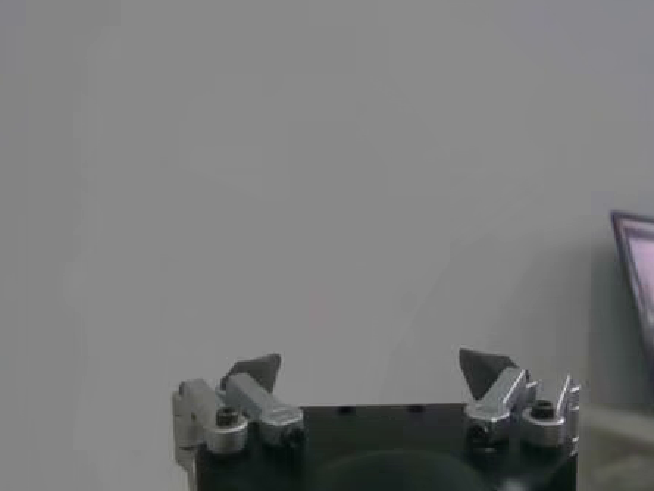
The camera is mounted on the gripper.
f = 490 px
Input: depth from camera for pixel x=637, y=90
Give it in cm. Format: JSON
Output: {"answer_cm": 73}
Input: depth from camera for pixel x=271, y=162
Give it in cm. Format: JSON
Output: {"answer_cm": 60}
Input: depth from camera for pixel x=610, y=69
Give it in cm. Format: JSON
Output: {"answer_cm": 72}
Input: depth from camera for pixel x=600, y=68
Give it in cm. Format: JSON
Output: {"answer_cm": 72}
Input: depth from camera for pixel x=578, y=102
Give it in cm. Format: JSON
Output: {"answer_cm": 70}
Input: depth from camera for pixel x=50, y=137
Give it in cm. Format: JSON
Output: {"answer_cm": 55}
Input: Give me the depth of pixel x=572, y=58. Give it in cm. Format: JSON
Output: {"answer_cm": 71}
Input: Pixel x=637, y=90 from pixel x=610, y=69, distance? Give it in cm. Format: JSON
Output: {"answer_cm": 6}
